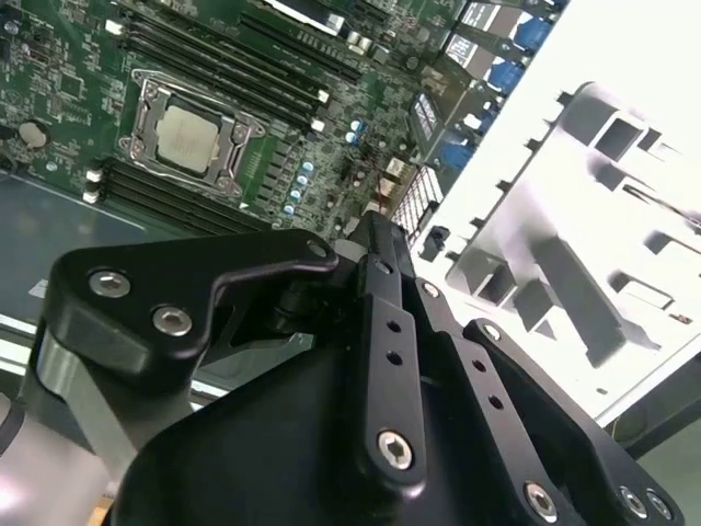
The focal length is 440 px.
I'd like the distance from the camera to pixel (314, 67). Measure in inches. 12.1 inches
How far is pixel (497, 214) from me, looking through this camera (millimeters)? 378 millimeters
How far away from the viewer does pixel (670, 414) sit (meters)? 1.721 meters
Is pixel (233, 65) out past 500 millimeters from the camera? No
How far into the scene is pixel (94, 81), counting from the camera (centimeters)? 31.7 centimeters
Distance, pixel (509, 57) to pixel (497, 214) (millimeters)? 197 millimeters
